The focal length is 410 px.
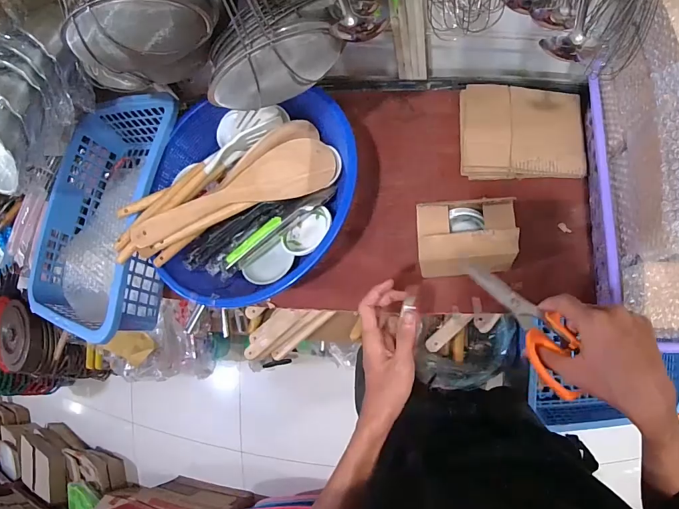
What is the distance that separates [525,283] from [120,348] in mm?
1036

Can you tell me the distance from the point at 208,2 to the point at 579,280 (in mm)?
610

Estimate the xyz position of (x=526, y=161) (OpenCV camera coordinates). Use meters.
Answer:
(0.288, -0.148, 0.586)

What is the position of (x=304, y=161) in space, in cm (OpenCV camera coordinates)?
(-5.4, -13.7, 60.4)

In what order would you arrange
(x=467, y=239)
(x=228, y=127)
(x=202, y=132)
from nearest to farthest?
(x=467, y=239) < (x=228, y=127) < (x=202, y=132)

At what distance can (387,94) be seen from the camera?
705 mm

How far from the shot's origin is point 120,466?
1.551 m

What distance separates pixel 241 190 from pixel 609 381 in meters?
0.507

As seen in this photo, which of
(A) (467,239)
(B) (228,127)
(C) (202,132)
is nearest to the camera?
(A) (467,239)

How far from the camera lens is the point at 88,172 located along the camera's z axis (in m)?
0.760

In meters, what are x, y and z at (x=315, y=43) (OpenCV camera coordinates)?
(-0.036, -0.221, 0.398)

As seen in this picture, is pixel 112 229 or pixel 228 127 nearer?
pixel 228 127

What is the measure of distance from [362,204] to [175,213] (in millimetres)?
296

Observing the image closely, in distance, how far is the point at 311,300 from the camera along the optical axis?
621 mm

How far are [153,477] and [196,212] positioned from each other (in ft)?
5.001

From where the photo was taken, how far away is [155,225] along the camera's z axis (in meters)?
0.540

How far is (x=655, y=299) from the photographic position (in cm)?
36.4

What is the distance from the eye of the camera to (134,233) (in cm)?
52.9

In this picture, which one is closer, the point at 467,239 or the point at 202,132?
the point at 467,239

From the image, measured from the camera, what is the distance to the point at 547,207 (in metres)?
0.593

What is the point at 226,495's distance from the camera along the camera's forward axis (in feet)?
4.514

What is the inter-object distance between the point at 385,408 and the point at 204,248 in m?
0.376
